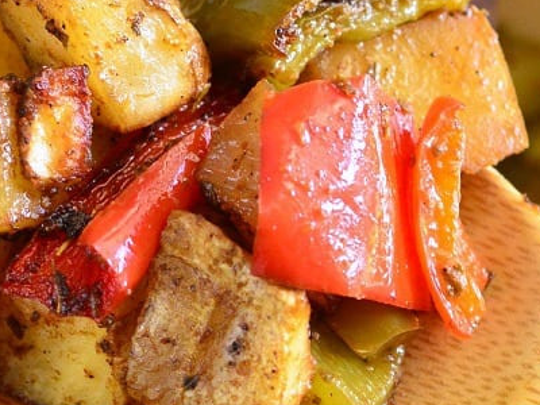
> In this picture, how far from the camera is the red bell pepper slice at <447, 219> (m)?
~0.216 m
